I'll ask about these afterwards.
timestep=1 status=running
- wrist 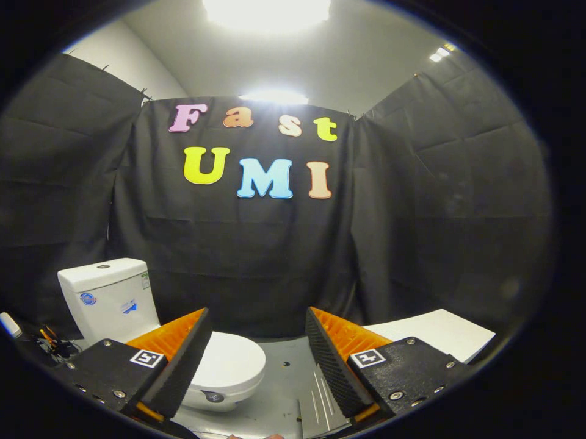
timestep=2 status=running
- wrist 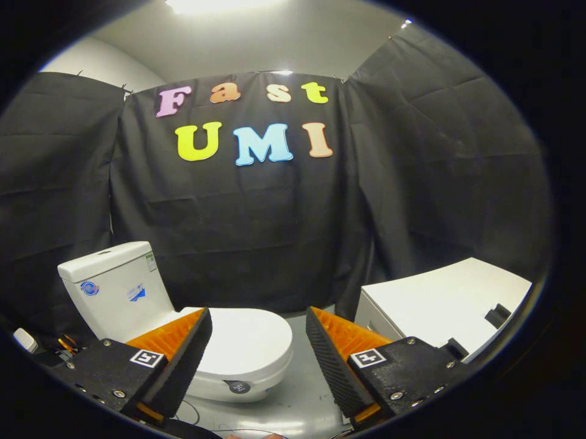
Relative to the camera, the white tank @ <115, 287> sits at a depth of 329 mm.
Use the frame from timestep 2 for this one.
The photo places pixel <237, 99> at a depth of 1164 mm.
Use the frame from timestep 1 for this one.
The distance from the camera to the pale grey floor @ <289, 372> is 697 mm.
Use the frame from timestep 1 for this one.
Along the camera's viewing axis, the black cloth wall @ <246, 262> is 1115 mm out.
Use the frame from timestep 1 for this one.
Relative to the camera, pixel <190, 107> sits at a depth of 1231 mm.
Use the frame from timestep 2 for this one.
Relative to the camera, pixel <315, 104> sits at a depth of 1244 mm.
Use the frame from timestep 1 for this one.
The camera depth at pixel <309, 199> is 1279 mm.
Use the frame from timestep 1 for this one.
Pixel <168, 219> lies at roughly 1059 mm from the camera.
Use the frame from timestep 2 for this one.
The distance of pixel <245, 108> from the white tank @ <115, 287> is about 1370 mm.
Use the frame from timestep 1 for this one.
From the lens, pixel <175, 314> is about 961 mm away.
